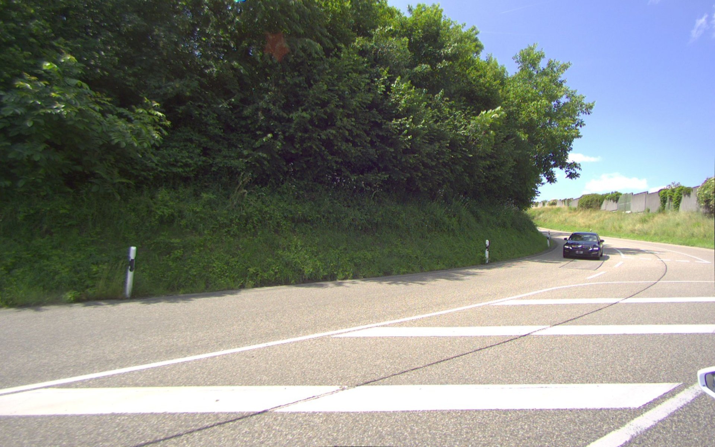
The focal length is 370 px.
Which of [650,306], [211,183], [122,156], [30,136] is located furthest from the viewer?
[211,183]

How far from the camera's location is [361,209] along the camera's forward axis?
562 inches

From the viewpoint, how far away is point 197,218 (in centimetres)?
1042

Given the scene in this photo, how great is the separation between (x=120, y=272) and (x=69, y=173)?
3812 mm

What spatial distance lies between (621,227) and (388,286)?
208 feet

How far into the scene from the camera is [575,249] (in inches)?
825

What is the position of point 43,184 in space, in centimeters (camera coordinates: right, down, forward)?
(-739, -92, 855)

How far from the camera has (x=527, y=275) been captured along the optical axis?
1226 cm

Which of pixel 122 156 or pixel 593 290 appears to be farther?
pixel 122 156

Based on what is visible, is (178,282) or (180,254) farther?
(180,254)

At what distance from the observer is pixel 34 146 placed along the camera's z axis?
26.3 feet

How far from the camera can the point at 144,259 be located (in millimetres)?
8958

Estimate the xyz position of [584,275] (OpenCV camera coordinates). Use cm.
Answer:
(761, 159, 1246)

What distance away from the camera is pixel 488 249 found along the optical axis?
1915 centimetres

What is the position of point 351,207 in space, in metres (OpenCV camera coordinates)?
(-0.34, -0.72, 14.40)

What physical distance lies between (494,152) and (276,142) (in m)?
15.4

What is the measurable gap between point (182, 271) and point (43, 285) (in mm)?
2628

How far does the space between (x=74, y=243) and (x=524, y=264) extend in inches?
606

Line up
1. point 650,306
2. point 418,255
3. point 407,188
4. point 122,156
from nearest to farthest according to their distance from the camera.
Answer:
point 650,306 → point 122,156 → point 418,255 → point 407,188

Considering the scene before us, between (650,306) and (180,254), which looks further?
(180,254)

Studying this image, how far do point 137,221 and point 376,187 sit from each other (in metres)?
9.73

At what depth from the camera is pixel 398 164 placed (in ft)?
53.3

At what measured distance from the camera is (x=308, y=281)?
400 inches
